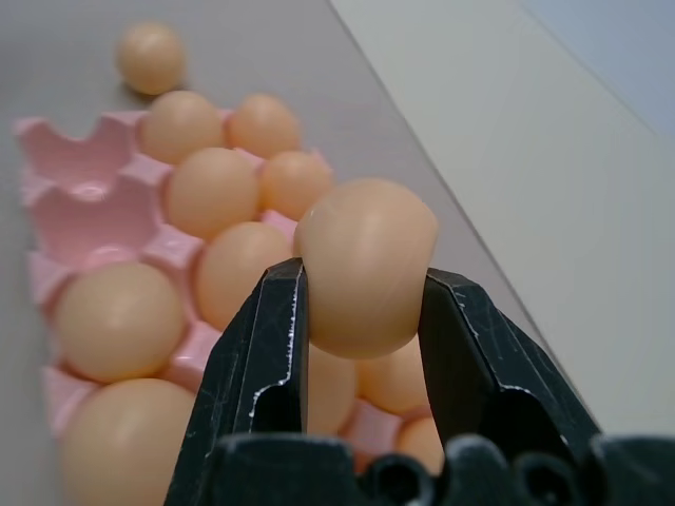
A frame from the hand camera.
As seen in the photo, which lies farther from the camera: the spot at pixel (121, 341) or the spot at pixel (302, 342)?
The spot at pixel (121, 341)
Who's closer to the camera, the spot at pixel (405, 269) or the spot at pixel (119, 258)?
The spot at pixel (405, 269)
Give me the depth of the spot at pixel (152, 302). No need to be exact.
14 cm
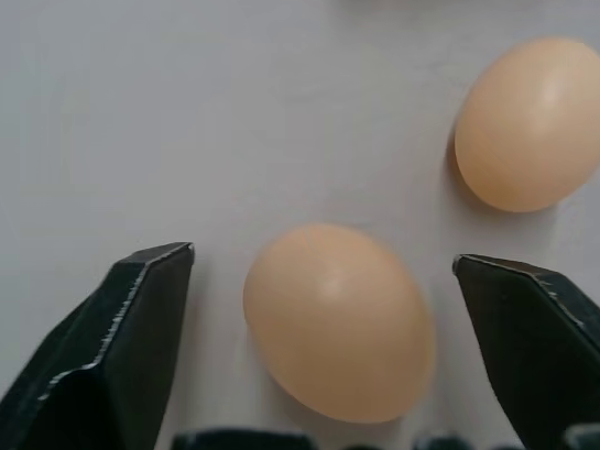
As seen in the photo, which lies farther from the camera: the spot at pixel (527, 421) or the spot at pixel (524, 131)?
The spot at pixel (524, 131)
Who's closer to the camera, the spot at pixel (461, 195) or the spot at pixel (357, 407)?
The spot at pixel (357, 407)
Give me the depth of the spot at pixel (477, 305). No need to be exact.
9 cm
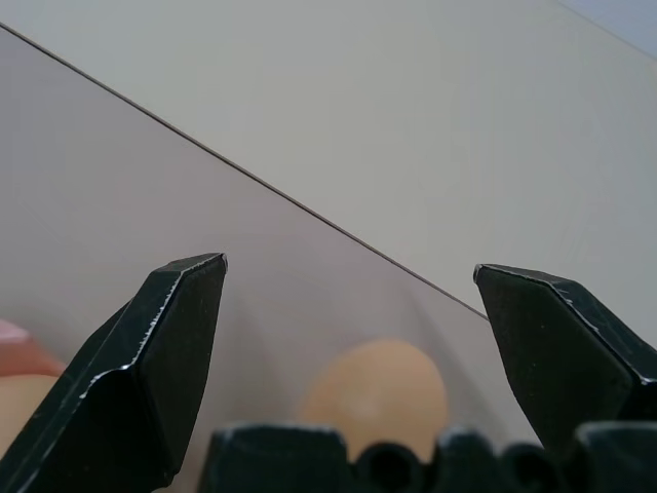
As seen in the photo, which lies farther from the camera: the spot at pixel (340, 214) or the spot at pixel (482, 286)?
The spot at pixel (340, 214)
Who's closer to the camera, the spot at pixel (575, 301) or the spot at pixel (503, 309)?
The spot at pixel (575, 301)
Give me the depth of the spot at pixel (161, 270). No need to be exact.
8 cm
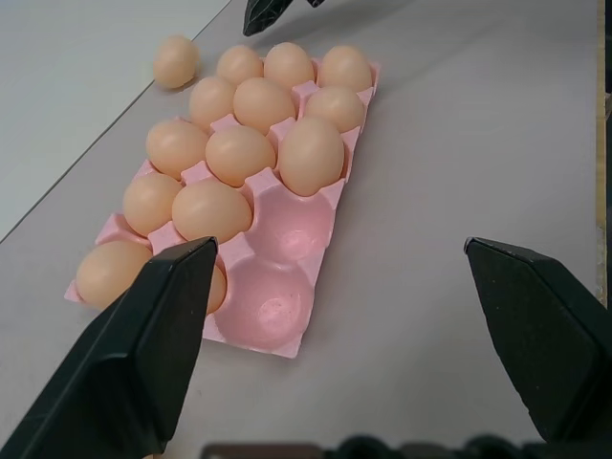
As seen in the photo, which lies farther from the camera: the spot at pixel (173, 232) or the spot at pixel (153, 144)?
The spot at pixel (153, 144)
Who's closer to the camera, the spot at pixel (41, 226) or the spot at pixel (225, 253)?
The spot at pixel (225, 253)
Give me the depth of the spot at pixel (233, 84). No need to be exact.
27 cm
